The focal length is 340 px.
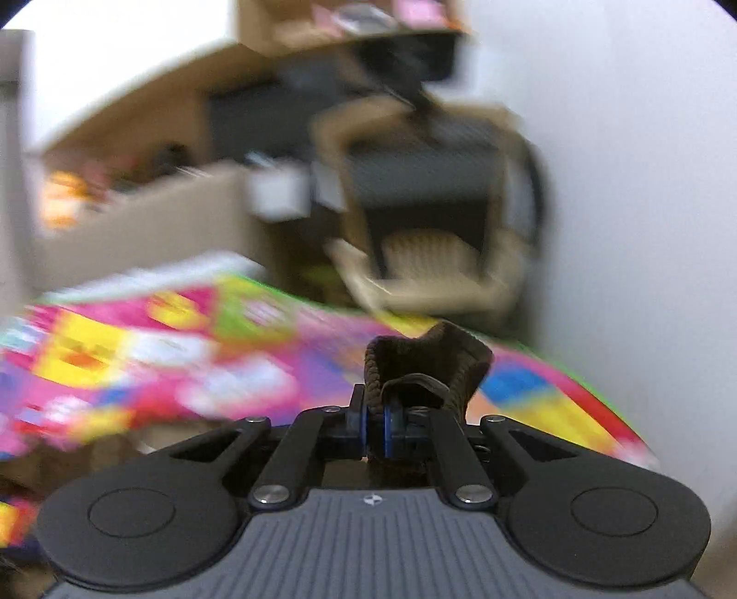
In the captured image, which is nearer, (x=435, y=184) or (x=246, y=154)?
(x=435, y=184)

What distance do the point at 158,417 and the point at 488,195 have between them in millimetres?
805

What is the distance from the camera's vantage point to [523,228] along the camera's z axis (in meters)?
0.83

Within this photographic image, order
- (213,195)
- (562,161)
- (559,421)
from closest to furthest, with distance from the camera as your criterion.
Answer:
(559,421) → (562,161) → (213,195)

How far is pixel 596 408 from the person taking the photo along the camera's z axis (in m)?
0.32

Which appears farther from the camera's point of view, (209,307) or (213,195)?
(213,195)

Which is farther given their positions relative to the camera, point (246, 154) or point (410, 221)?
point (246, 154)

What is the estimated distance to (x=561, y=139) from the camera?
0.62 m

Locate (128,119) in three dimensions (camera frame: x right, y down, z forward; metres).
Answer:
(-1.361, -1.096, 1.302)

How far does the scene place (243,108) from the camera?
1286 mm

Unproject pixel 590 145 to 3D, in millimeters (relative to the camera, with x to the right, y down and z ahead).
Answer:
(411, -332, 511)

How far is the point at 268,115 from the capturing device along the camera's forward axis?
4.254ft

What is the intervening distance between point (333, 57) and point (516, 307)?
51.22 inches

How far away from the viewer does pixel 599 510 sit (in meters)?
0.05

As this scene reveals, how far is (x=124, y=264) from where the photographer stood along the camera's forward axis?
1.16 meters

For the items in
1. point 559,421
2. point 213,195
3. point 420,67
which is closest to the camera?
point 559,421

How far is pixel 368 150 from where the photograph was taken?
72.7 centimetres

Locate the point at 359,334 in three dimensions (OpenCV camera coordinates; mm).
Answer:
(-34, 31, 688)

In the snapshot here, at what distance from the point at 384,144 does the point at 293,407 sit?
602 mm

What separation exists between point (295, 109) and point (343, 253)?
899 mm

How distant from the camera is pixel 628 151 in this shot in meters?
0.40

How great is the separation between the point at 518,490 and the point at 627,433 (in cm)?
33.2

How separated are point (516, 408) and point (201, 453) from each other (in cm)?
34.3
